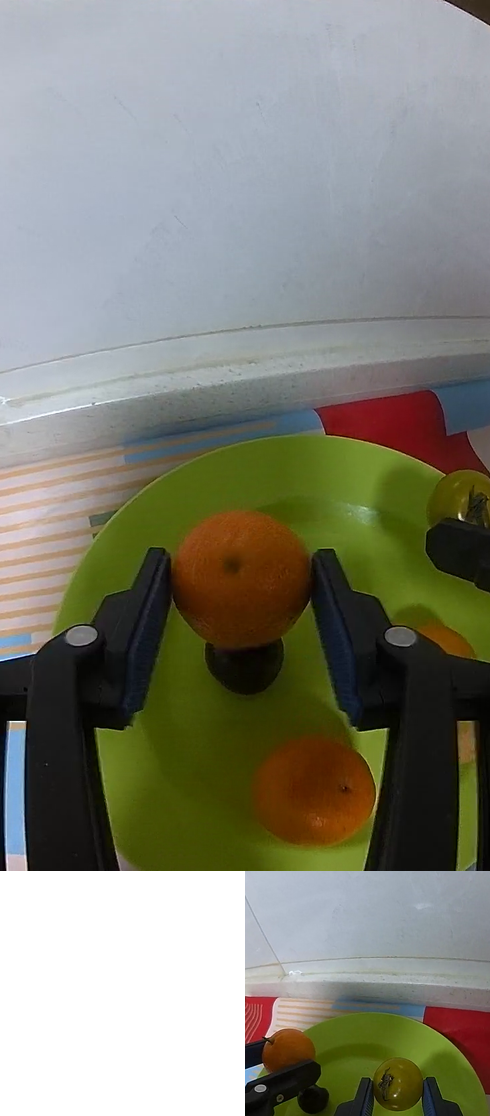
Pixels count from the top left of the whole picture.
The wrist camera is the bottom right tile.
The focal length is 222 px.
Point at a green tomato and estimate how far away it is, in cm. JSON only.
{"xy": [398, 1084], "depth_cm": 10.5}
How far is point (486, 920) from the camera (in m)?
0.15
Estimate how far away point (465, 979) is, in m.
0.19
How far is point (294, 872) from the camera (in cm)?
14.7
